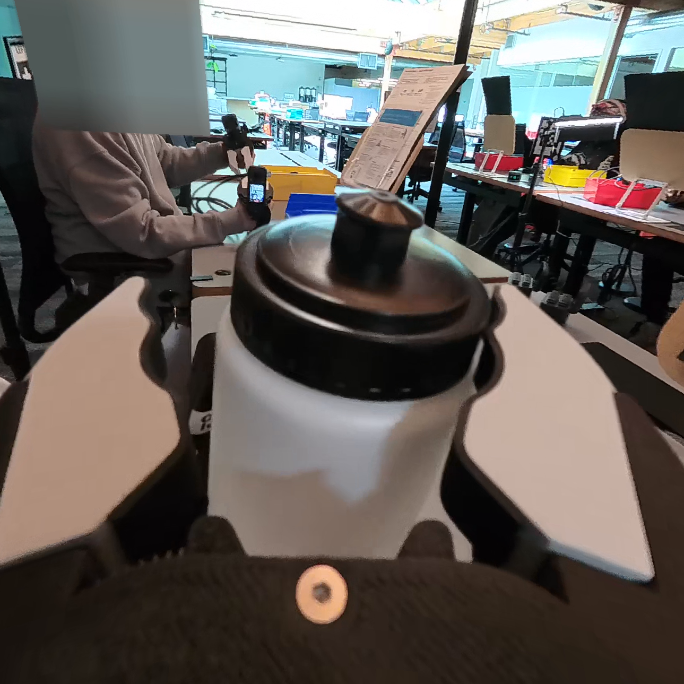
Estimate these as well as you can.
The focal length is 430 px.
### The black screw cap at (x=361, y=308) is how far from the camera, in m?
0.089 meters

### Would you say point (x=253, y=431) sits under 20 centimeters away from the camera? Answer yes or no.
Yes

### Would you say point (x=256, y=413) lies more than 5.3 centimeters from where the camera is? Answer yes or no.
Yes

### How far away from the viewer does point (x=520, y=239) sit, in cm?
245.1 centimeters

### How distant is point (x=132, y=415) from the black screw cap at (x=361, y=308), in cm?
4.8 centimeters

